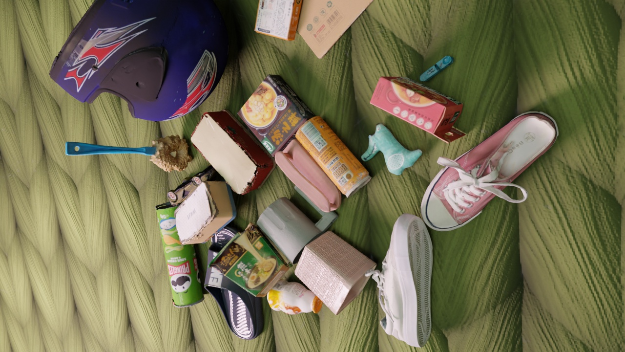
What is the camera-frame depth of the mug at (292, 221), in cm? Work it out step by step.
Edge pixels: (334, 211), (287, 261)
Actual size parallel to the image plane ≈ 12.8 cm
Apparent size = √((334 − 287)² + (261 − 211)²) = 69 px
Focal length ≈ 450 px
Distance from the camera = focal length × actual size / apparent size = 450 × 12.8 / 69 = 83.5 cm
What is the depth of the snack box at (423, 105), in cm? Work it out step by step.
Edge pixels: (374, 88), (465, 134)
Actual size parallel to the image plane ≈ 14.8 cm
Apparent size = √((465 − 374)² + (134 − 88)²) = 102 px
Distance from the camera = focal length × actual size / apparent size = 450 × 14.8 / 102 = 65.3 cm
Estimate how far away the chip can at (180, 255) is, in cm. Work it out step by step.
Edge pixels: (168, 202), (187, 306)
Actual size parallel to the image plane ≈ 24.3 cm
Apparent size = √((187 − 168)² + (306 − 202)²) = 106 px
Distance from the camera = focal length × actual size / apparent size = 450 × 24.3 / 106 = 103.2 cm
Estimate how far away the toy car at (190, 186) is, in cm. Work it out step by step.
Edge pixels: (168, 201), (214, 168)
Actual size parallel to the image plane ≈ 12.1 cm
Apparent size = √((214 − 168)² + (201 − 168)²) = 57 px
Distance from the camera = focal length × actual size / apparent size = 450 × 12.1 / 57 = 95.5 cm
